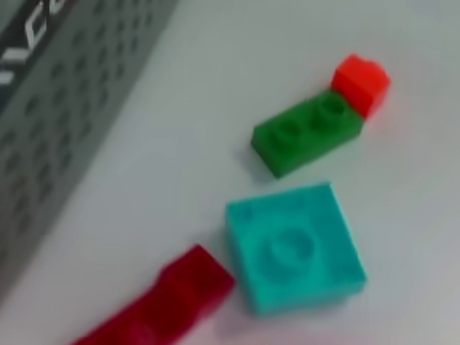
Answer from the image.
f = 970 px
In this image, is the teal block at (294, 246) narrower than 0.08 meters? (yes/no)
Yes
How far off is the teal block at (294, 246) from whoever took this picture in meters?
0.271 meters
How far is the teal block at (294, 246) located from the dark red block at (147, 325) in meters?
0.046 meters
